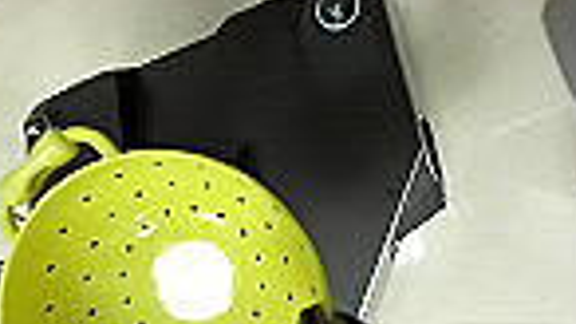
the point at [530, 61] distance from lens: 644 millimeters
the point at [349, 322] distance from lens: 115 millimeters
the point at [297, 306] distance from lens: 152 millimeters
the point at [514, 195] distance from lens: 651 millimeters
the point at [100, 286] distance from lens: 147 millimeters
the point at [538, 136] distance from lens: 641 millimeters
